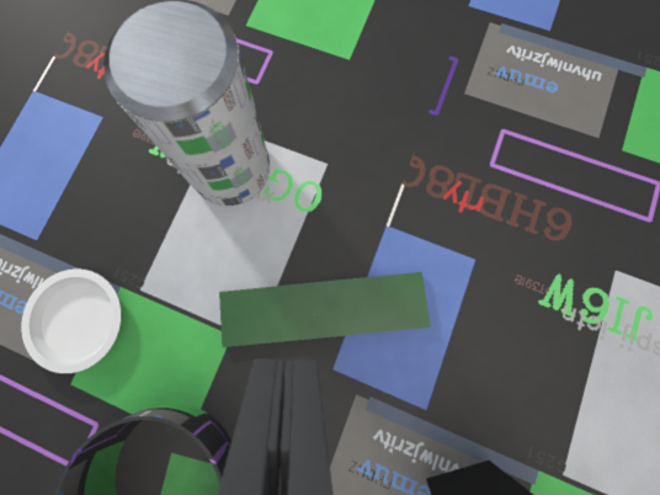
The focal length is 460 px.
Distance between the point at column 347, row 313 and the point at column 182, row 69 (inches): 7
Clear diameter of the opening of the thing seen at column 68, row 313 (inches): 2
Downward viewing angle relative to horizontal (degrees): 80
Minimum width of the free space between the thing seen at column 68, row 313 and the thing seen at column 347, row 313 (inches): 2
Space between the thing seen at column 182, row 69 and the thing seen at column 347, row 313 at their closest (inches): 2
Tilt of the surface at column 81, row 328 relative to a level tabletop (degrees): 0
